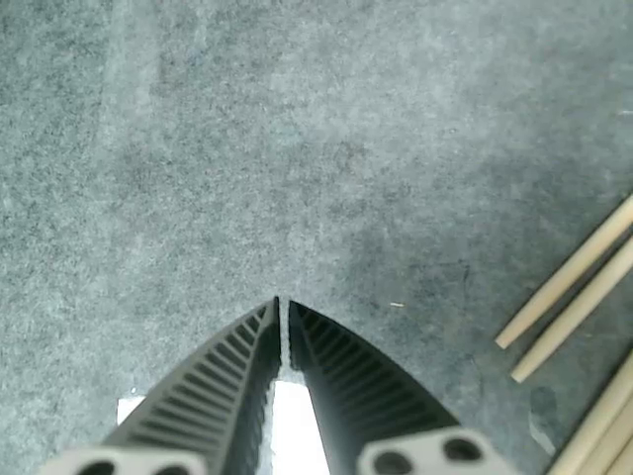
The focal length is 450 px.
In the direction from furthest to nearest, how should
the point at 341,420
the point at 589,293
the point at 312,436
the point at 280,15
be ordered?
the point at 280,15
the point at 312,436
the point at 589,293
the point at 341,420

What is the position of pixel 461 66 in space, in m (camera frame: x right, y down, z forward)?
(0.052, -0.062, 0.161)

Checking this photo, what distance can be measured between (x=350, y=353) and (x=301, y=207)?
0.079 meters

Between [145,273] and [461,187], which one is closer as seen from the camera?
[461,187]

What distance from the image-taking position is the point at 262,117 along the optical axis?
17.9 cm

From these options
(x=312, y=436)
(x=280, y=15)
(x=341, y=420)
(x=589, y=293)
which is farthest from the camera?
(x=280, y=15)

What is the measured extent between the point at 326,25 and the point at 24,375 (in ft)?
0.648

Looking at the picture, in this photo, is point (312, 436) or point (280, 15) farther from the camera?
point (280, 15)

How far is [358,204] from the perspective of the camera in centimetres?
16.6

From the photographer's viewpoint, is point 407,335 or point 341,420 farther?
point 407,335

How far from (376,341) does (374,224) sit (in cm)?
4.2

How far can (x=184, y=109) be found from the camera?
18.9 centimetres

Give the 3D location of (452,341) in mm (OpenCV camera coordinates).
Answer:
(47, 35, 152)

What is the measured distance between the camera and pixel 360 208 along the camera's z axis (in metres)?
0.165

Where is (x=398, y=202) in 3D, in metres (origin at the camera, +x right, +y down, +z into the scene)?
(0.030, -0.013, 0.162)

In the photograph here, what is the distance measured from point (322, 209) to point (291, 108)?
0.043 meters

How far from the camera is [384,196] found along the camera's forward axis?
164mm

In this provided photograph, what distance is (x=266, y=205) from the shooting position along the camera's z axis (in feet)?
0.575

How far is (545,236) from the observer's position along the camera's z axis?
148mm

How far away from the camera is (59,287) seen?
19.7 cm

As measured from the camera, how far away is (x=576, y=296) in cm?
14.4

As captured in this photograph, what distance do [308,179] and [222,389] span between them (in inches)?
3.85

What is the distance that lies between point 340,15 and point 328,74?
2.4 cm
